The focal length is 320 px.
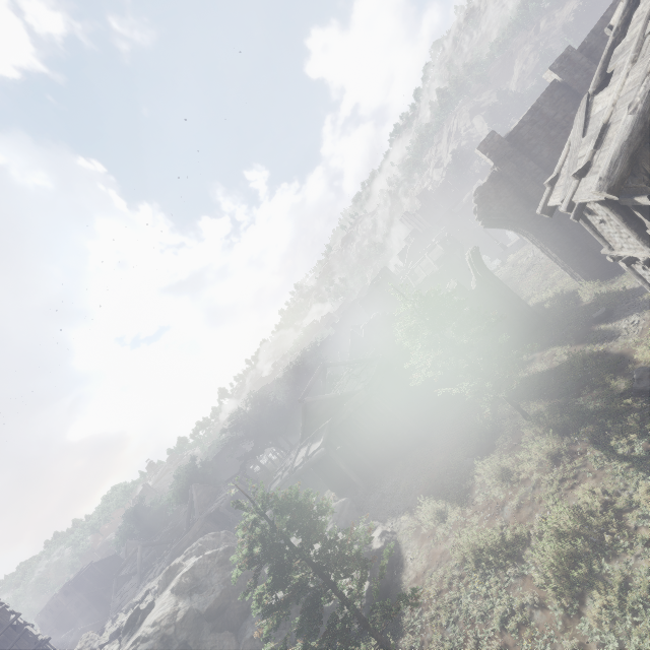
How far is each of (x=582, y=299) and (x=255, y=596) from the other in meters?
23.5

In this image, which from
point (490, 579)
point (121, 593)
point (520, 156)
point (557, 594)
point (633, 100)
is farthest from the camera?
point (121, 593)

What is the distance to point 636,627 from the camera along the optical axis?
7.28 metres

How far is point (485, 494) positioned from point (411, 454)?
24.4 feet

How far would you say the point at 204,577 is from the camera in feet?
50.7

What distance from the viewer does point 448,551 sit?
13141 mm

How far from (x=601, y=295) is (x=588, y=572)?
1488cm

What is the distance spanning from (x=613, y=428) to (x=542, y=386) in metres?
5.07

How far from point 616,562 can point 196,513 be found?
38418mm

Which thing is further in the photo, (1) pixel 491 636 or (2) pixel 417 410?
(2) pixel 417 410

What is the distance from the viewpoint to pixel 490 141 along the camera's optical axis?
2033 cm

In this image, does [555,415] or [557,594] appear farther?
[555,415]

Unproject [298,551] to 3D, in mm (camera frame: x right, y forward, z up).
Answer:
(-868, 10484, -7323)

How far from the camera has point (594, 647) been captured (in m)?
7.55

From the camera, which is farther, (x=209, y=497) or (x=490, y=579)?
(x=209, y=497)

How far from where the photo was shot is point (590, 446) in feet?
38.1

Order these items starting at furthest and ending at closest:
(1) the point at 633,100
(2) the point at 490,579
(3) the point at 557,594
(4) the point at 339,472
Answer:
(4) the point at 339,472 → (2) the point at 490,579 → (3) the point at 557,594 → (1) the point at 633,100

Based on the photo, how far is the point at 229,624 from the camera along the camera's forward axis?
1423 centimetres

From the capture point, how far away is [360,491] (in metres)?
24.1

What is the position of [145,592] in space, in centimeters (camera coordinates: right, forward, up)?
(-970, 1758, -1447)

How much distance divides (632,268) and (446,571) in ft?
42.5

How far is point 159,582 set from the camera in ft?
53.5

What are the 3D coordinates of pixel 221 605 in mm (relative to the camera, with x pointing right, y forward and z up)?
(-4584, 14453, -12488)
